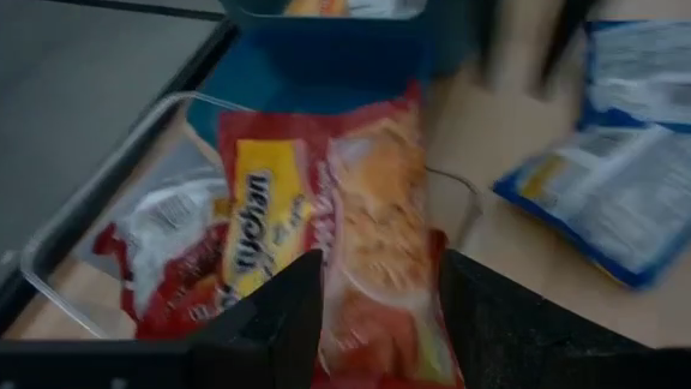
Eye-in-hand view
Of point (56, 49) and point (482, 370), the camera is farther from point (56, 49).
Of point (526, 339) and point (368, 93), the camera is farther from point (368, 93).
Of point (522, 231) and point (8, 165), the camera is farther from point (8, 165).
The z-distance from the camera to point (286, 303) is 2.8 inches.
